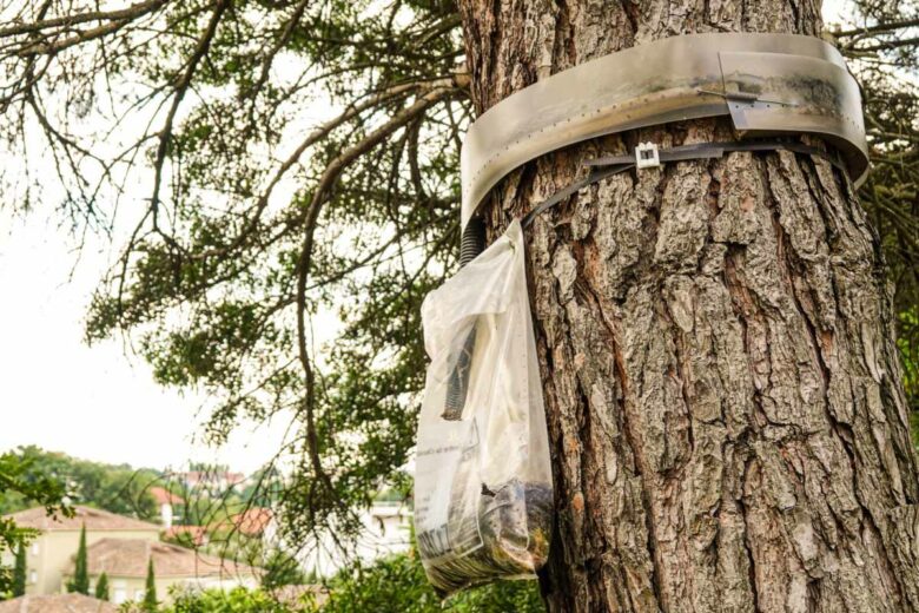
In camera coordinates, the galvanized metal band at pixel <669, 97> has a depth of 6ft.
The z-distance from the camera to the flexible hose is 6ft.
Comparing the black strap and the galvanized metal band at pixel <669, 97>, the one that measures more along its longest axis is the galvanized metal band.
